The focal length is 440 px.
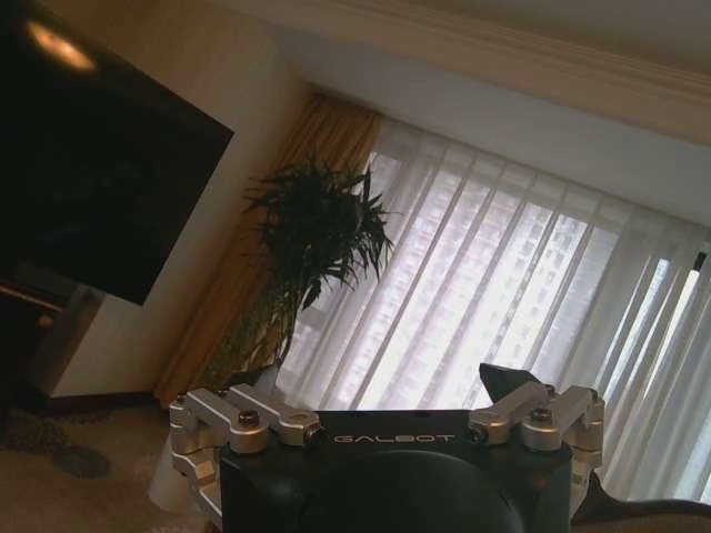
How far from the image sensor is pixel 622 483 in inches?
86.15

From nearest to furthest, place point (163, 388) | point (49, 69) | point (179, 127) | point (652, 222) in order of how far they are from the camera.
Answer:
1. point (49, 69)
2. point (179, 127)
3. point (652, 222)
4. point (163, 388)

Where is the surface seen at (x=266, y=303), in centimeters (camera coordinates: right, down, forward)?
(-42.1, 15.1, 202.8)

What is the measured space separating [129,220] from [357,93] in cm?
144.9

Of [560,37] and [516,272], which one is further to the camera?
[516,272]

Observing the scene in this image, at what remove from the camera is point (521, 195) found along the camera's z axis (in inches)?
101.86

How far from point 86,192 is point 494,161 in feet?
7.117

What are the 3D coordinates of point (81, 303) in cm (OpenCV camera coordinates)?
(-135.9, 16.2, 214.6)

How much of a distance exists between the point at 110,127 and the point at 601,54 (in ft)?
6.479

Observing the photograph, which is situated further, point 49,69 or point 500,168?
point 500,168

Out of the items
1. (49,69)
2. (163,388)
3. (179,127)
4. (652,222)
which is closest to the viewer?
(49,69)

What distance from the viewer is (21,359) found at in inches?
66.18

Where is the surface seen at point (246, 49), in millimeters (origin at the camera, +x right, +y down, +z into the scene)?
(-574, -1146, 2253)

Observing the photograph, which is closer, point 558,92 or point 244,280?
point 558,92

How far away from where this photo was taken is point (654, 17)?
1466mm

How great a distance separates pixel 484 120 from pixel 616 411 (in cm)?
163.2

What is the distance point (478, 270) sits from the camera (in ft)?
8.391

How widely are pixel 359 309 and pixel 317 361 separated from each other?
0.411 metres

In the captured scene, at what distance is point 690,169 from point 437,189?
129.1 cm

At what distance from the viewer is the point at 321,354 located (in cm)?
268.6

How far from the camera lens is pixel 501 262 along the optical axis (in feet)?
8.324

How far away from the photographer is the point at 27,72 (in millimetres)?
1575

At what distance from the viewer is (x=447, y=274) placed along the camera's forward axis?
259.7 centimetres
